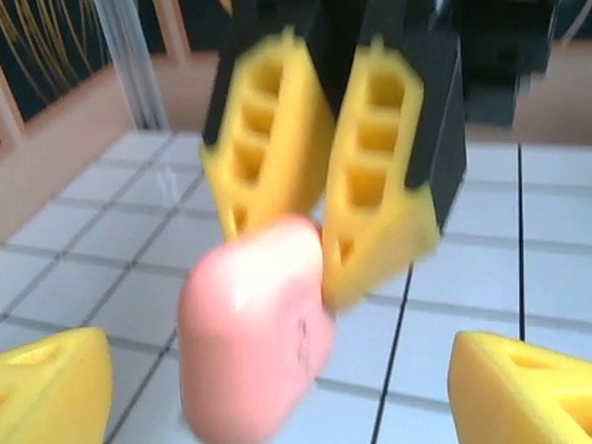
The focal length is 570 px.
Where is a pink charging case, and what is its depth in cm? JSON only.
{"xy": [256, 329], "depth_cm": 10.8}
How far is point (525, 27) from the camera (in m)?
0.156
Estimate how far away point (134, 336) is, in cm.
53.7
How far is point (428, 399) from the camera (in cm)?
43.0
